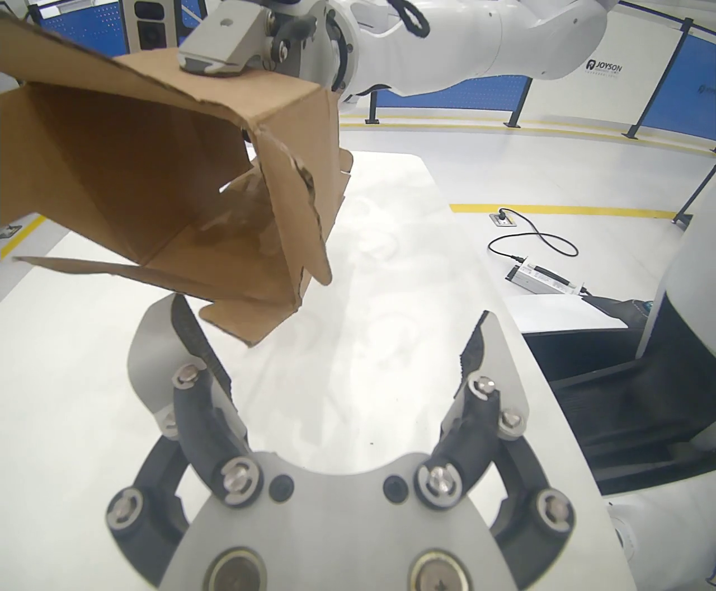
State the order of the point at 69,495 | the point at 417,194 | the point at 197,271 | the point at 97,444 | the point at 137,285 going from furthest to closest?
1. the point at 417,194
2. the point at 137,285
3. the point at 97,444
4. the point at 69,495
5. the point at 197,271

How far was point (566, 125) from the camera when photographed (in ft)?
9.188

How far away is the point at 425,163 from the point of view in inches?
82.94

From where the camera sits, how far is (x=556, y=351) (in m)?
0.583

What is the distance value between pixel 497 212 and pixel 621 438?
1425 millimetres

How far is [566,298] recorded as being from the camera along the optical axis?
2.183 ft

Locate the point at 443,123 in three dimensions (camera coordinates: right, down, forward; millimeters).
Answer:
(1090, -1894, 2792)

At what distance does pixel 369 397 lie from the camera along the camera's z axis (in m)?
0.231

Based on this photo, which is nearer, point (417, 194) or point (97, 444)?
point (97, 444)

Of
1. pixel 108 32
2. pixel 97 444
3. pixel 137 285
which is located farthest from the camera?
pixel 108 32

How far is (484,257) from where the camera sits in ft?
4.360

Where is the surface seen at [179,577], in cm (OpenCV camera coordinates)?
(-3.0, 5.1, 4.4)

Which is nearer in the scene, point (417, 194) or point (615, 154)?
point (417, 194)

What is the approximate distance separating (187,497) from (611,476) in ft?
2.461

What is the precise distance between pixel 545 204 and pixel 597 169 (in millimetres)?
1040

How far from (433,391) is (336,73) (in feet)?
0.885

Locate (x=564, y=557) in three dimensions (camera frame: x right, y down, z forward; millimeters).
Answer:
(147, 170, 155)

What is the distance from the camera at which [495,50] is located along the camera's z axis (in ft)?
0.870

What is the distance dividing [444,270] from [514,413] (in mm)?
292

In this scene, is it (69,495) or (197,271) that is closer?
(197,271)

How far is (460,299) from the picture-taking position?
0.314 metres

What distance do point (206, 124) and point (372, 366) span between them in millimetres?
220

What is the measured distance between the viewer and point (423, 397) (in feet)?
0.760
